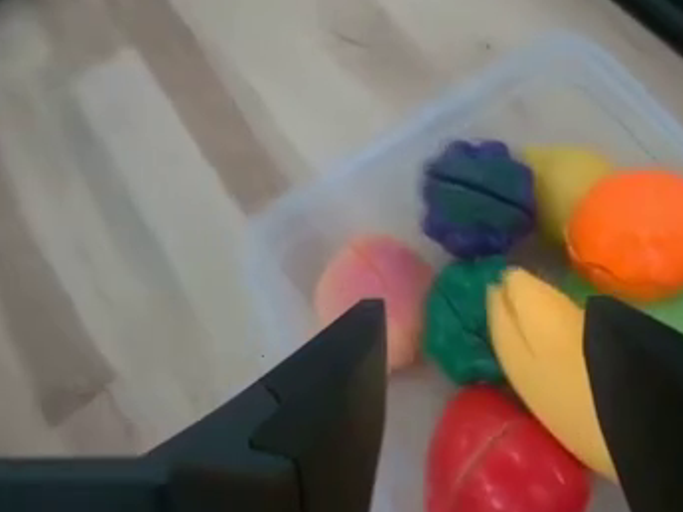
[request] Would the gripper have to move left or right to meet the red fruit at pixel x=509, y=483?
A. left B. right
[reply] B. right
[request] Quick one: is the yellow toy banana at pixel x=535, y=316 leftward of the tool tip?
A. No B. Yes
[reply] A. No
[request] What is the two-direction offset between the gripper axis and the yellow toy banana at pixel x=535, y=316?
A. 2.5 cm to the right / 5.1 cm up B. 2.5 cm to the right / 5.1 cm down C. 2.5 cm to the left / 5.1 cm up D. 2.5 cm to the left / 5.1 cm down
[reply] B. 2.5 cm to the right / 5.1 cm down
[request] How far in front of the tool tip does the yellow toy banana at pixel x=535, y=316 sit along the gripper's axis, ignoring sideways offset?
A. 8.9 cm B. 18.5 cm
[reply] A. 8.9 cm
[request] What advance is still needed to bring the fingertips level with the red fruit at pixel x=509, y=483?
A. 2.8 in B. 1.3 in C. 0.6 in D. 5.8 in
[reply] A. 2.8 in
